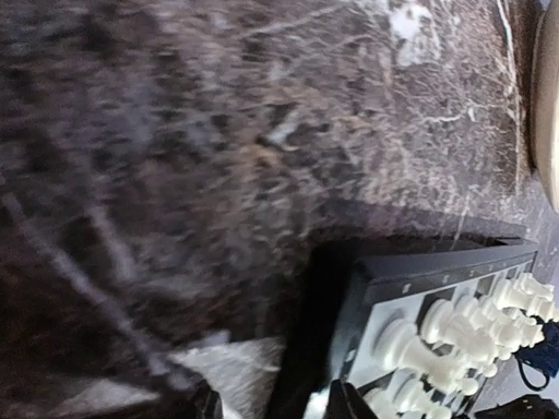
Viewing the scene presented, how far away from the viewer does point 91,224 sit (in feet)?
0.210

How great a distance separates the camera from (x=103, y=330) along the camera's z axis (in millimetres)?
70

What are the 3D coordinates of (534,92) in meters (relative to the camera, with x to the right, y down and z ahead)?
(0.171, -0.077, 0.202)

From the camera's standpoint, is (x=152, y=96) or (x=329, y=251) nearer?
(x=152, y=96)

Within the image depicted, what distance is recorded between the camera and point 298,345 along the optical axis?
106mm

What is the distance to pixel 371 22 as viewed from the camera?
97 millimetres

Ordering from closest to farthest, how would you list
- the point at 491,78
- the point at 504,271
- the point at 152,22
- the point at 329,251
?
the point at 152,22
the point at 329,251
the point at 491,78
the point at 504,271

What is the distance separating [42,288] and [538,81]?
0.269 m

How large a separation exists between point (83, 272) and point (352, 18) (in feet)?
0.296

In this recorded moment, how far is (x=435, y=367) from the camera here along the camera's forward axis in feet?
0.349

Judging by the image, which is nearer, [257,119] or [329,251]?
[257,119]

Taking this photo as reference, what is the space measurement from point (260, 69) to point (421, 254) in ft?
0.266

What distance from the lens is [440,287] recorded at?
0.435 feet

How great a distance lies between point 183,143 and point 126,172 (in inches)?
0.51

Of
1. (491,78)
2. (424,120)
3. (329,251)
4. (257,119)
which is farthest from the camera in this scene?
(491,78)

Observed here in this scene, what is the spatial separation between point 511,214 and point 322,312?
208mm

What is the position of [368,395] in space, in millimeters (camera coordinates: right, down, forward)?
(31, 65, 118)

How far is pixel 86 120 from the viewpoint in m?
0.059

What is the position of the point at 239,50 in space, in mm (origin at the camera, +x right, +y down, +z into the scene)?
(-8, -34, 74)

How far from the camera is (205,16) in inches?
2.64

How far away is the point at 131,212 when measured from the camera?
69mm

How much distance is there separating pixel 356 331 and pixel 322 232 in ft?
0.097

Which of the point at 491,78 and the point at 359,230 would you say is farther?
the point at 491,78
